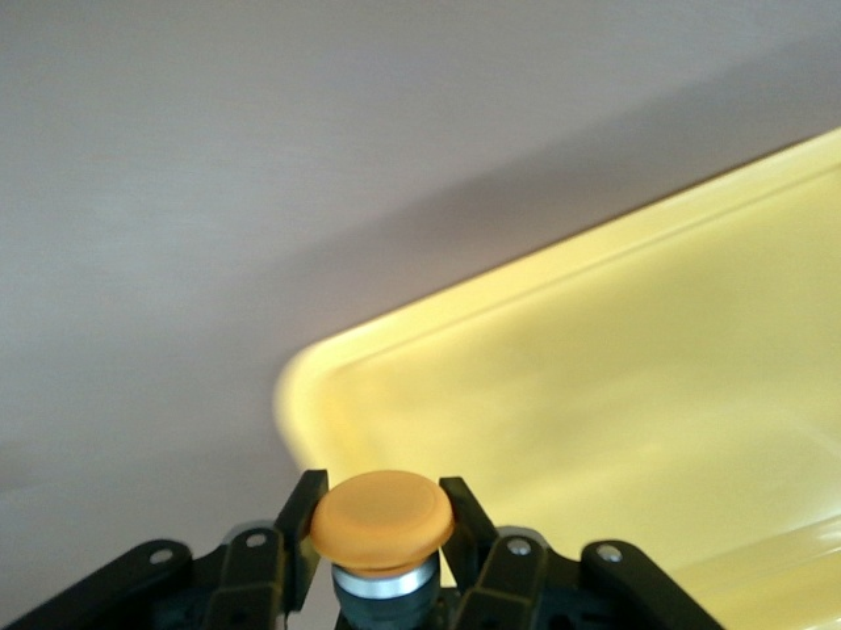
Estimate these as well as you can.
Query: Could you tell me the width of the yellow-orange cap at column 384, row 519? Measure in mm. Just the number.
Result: 37
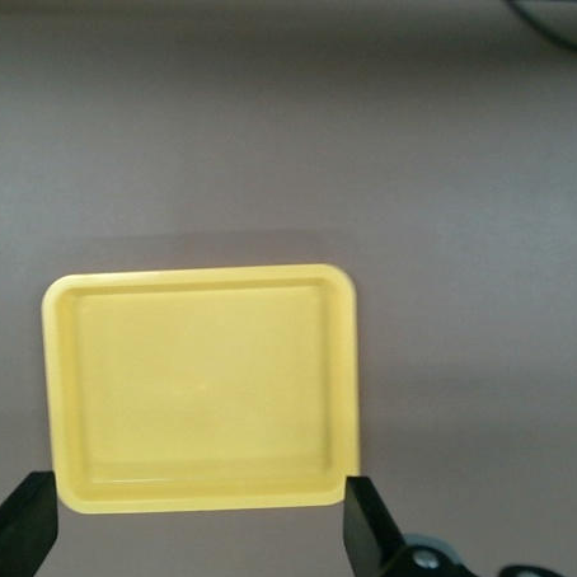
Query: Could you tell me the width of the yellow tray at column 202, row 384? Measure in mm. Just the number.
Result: 334
